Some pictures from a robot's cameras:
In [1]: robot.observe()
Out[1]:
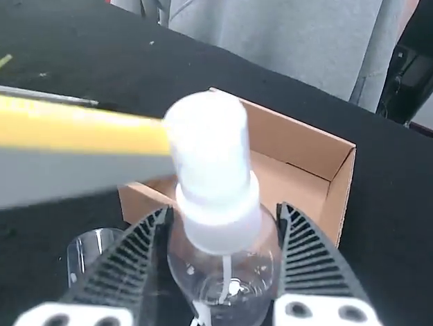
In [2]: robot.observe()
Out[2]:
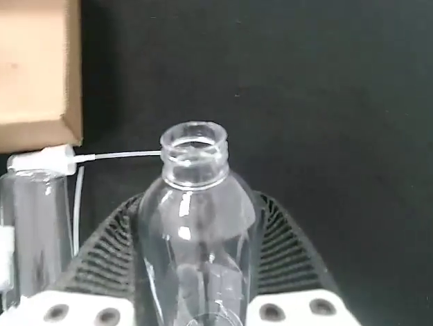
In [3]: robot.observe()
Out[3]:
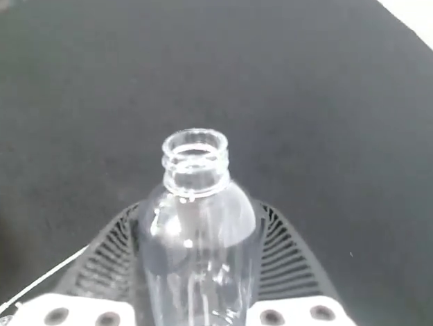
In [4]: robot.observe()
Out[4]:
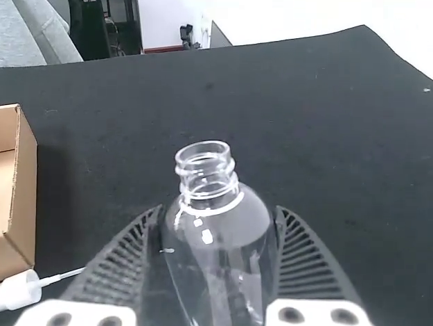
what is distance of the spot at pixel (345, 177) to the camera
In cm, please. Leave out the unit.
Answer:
30.3
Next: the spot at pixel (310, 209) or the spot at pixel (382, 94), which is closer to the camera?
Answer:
spot at pixel (310, 209)
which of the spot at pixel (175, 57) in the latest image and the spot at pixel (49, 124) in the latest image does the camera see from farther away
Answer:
spot at pixel (175, 57) in the latest image
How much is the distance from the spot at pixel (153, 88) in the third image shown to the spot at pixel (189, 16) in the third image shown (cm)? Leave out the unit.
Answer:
10.1
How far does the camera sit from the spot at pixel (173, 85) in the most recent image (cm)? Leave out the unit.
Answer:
39.6
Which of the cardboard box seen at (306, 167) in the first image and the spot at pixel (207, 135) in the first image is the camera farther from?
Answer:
cardboard box seen at (306, 167) in the first image
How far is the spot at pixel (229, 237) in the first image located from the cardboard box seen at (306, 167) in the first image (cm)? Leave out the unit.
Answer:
24.8
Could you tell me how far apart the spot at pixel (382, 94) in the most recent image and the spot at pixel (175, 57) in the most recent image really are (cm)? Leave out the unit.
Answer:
27.6
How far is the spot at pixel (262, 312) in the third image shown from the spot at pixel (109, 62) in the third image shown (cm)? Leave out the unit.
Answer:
33.4
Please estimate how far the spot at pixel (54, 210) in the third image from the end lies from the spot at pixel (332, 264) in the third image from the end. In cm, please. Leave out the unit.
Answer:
21.4
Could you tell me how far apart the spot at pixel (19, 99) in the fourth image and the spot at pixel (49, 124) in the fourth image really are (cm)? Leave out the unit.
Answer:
7.0
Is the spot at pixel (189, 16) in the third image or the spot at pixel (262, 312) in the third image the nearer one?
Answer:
spot at pixel (262, 312) in the third image
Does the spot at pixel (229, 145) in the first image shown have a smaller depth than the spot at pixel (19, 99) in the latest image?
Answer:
yes
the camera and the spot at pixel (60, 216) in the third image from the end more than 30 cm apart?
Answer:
no
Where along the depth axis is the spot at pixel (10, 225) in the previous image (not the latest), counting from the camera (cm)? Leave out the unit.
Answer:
29.0
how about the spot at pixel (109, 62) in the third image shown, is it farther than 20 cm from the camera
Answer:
yes
